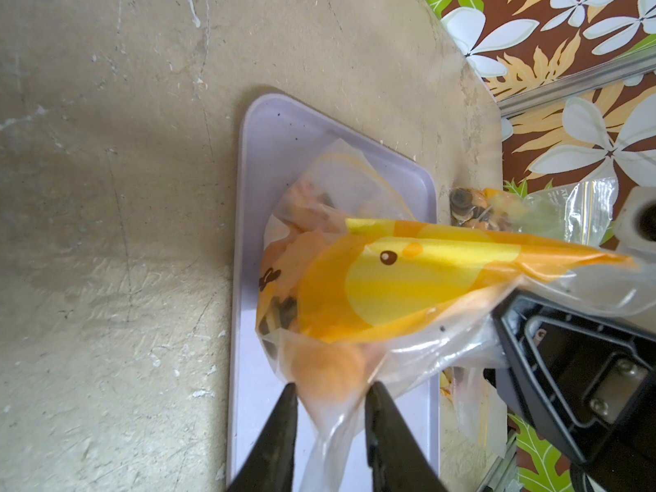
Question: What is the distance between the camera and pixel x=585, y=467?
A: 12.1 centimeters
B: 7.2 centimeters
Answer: A

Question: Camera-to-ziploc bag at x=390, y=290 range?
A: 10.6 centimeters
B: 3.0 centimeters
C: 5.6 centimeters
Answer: A

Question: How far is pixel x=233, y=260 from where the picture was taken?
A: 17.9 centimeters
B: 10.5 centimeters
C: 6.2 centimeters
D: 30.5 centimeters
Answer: A

